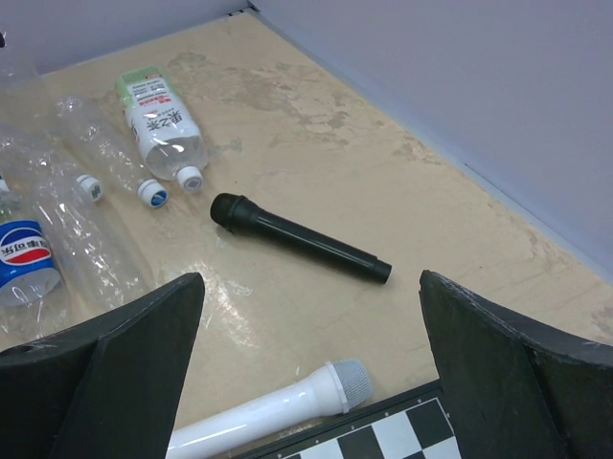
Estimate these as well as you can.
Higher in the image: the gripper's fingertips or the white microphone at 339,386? The gripper's fingertips
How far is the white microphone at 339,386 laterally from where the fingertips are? Right 2.5 cm
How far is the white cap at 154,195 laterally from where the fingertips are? Left 20.5 cm
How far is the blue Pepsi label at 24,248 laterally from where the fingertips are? Left 31.5 cm
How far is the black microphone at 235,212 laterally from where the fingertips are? Left 9.4 cm
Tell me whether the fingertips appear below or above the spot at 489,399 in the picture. Above
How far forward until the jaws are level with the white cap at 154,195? 26.8 cm
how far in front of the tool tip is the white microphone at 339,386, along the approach 3.2 cm
